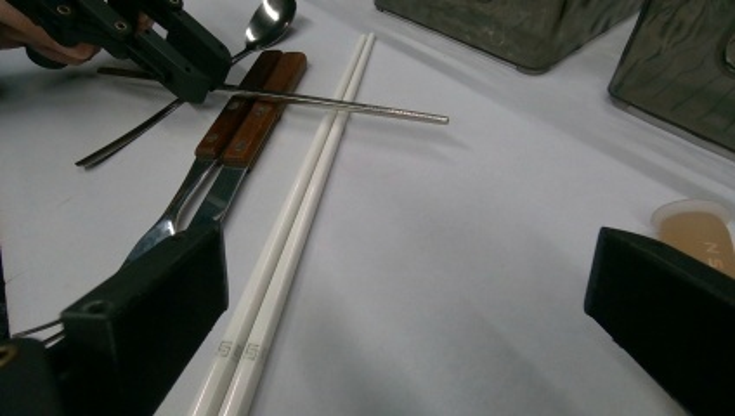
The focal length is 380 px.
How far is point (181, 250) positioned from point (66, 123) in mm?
245

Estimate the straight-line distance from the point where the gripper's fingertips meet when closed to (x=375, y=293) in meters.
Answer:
0.035

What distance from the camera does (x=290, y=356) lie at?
0.414ft

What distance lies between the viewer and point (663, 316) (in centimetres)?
6.9

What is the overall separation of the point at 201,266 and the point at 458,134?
14.2cm

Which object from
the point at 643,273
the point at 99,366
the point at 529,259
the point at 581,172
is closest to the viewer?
the point at 99,366

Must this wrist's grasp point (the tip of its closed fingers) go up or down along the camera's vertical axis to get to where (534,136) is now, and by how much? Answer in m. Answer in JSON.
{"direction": "up", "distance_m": 0.040}

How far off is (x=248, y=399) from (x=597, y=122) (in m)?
0.186

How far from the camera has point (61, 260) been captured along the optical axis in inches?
6.60

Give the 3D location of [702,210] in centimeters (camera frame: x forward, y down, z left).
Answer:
(13.8, 0.1, -12.4)

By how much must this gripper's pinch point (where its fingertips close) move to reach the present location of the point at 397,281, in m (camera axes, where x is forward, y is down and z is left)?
(0.026, 0.020, -0.002)

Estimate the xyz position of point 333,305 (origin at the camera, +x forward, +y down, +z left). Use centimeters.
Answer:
(13.6, 3.5, 1.2)

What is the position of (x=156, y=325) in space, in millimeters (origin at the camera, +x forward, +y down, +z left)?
(61, 19, 34)

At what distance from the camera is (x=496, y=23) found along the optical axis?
0.205 meters

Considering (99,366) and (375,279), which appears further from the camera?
(375,279)

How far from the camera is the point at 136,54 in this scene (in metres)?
0.200

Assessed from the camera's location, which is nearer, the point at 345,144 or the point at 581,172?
the point at 581,172

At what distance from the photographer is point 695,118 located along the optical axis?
0.155m

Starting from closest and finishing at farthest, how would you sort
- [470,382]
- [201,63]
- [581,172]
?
[470,382]
[581,172]
[201,63]

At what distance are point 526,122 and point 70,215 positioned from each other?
0.230m

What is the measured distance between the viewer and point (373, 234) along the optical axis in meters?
0.153

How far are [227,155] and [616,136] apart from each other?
0.181 m

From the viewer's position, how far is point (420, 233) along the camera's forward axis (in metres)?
0.151

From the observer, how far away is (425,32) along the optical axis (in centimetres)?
25.0

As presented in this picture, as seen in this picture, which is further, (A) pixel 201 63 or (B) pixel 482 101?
(A) pixel 201 63

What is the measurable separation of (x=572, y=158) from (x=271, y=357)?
147mm

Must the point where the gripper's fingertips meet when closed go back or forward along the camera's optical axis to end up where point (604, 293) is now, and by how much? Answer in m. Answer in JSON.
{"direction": "back", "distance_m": 0.029}
